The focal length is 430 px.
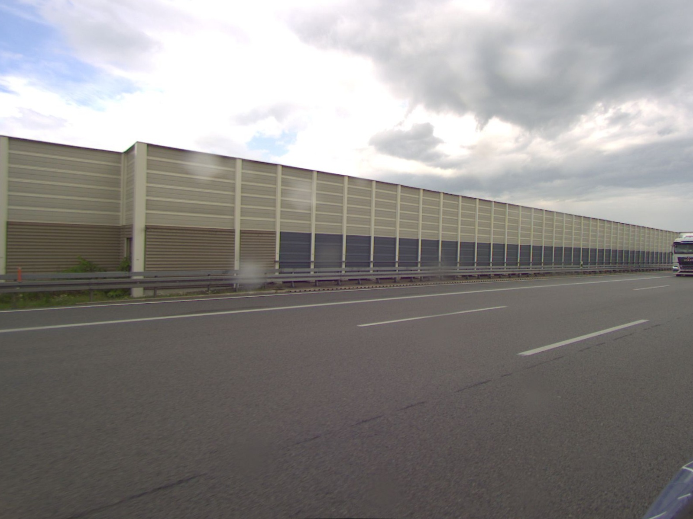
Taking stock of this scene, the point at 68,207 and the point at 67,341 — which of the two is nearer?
the point at 67,341

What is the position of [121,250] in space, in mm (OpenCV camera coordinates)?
(-9366, -352, 17957)

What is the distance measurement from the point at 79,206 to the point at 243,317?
1130cm

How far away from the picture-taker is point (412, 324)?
9.51 m

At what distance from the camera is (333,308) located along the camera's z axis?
1236 cm

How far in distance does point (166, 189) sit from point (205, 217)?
1873 millimetres

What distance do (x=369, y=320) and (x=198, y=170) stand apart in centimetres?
1130

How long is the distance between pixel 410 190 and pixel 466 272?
6.20 m

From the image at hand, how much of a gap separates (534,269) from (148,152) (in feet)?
89.7

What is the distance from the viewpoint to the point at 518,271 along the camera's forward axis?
31.1 m

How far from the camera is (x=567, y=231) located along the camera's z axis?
128 feet

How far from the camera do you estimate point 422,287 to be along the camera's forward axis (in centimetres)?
2025

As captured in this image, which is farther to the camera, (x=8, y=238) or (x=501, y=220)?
(x=501, y=220)

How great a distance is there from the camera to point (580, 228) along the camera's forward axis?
134 ft

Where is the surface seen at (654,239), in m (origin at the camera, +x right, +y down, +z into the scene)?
(40.11, -2.45, 55.54)

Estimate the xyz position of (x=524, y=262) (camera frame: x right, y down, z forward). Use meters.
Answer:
(14.30, 0.22, 34.45)

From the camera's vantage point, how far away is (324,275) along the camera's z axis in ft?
65.9

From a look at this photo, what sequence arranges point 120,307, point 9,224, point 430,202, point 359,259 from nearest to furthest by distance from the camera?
point 120,307 → point 9,224 → point 359,259 → point 430,202

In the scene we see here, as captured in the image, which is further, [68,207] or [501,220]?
[501,220]

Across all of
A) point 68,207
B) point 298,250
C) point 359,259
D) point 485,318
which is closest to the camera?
point 485,318

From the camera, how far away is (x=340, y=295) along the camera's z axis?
1639cm

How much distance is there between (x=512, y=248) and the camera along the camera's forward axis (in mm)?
33278

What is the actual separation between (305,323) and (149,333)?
3.15 meters
